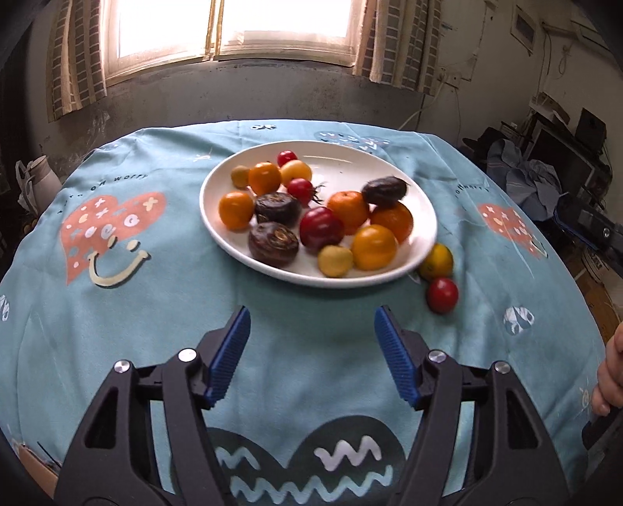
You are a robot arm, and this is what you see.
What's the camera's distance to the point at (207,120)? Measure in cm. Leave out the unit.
82.5
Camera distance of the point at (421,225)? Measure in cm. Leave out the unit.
23.9
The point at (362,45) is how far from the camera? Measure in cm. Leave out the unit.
62.0
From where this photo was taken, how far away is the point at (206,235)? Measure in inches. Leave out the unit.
8.4
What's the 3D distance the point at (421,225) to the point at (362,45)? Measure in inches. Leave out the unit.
31.7
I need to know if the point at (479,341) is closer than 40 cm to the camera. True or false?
True.
